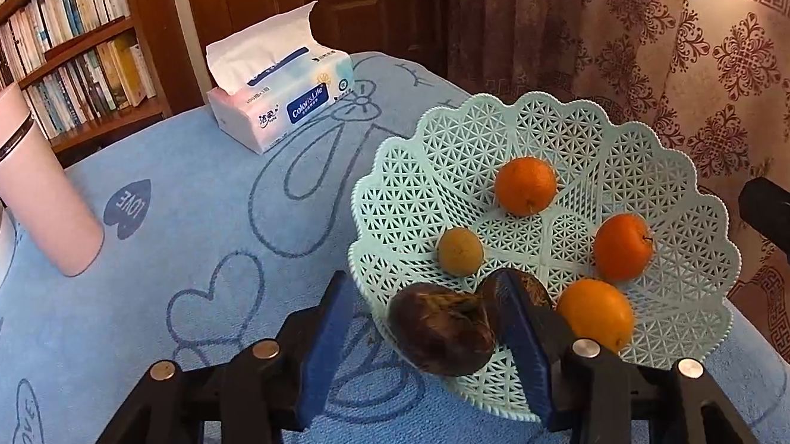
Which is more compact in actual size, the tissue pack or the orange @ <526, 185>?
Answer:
The orange.
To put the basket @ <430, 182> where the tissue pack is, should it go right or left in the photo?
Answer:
Left.
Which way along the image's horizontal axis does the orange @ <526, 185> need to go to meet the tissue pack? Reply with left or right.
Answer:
Left.
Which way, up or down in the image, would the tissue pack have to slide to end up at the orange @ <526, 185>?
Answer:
Down.
